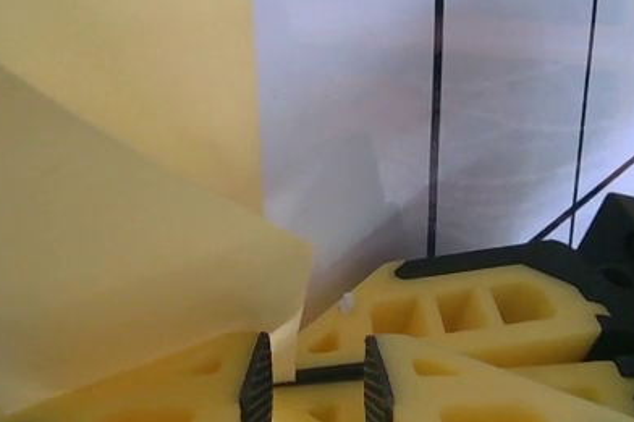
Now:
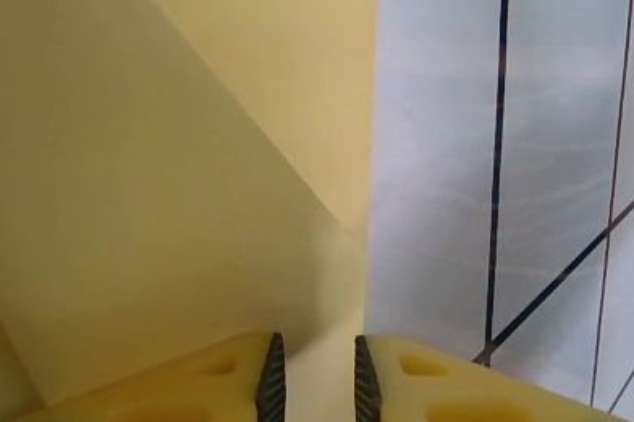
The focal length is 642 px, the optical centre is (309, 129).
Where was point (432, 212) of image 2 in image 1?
[361, 183]
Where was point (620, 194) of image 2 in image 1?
[588, 171]
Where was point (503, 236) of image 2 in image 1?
[446, 209]
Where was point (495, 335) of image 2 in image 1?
hidden
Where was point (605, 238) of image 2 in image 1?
[571, 214]
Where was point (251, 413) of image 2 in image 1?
on the gripper
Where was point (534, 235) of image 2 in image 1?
[484, 208]
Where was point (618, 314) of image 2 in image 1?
hidden
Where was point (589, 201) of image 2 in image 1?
[550, 177]
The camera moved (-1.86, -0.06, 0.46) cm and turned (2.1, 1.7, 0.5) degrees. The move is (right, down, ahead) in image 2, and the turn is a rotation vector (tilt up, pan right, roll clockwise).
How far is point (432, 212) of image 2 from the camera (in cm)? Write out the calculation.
Same point in image 1: (361, 183)
Lens distortion: small
With the camera's turn undone = (361, 183) rotated by (-2.1, -1.7, -0.5) degrees = (343, 206)
Disparity in x = 343 - 432 = -89 px
Pixels from centre = 343 - 309 = 34 px
Depth = (focal length × move right - pixels from centre × move ahead) / disparity = (642 × (-1.86) - 34 × 0.46) / (-89) = (-1194.12 - 15.64) / (-89) = -1209.76 / (-89) = 13.6 cm
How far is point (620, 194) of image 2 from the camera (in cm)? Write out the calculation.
Same point in image 1: (588, 171)
Lens distortion: small
With the camera's turn undone = (588, 171) rotated by (-2.1, -1.7, -0.5) degrees = (567, 192)
Disparity in x = 567 - 620 = -53 px
Pixels from centre = 567 - 309 = 258 px
Depth = (focal length × move right - pixels from centre × move ahead) / disparity = (642 × (-1.86) - 258 × 0.46) / (-53) = (-1194.12 - 118.68) / (-53) = -1312.8 / (-53) = 24.8 cm
